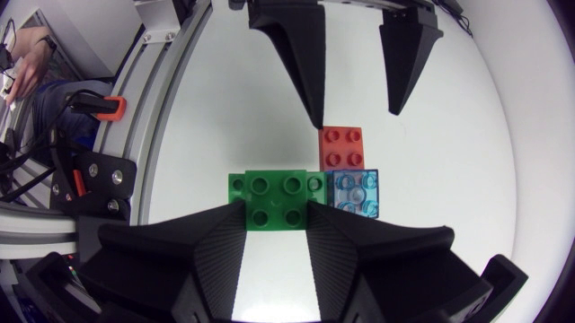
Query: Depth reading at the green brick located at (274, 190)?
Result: about 10.2 cm
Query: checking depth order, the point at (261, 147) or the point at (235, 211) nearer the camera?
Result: the point at (235, 211)
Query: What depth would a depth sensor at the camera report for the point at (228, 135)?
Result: about 22.4 cm
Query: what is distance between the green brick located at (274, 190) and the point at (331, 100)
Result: about 18.6 cm
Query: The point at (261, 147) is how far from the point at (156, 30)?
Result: about 22.1 cm
